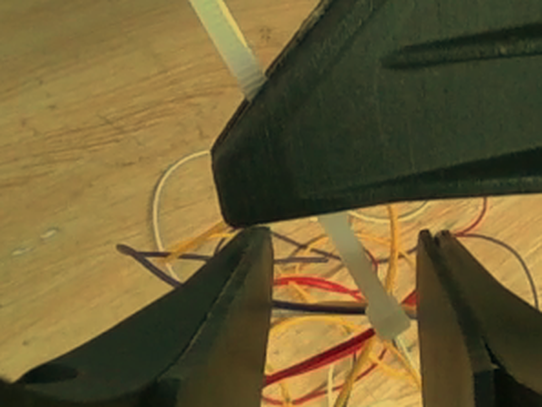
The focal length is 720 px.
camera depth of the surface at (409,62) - 0.105 meters
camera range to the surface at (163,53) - 0.428 meters
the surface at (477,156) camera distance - 0.114 meters
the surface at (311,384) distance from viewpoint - 0.372 meters
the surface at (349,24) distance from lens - 0.103 meters
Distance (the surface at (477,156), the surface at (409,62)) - 0.021 meters
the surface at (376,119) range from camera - 0.110 meters
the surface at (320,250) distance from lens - 0.401 meters
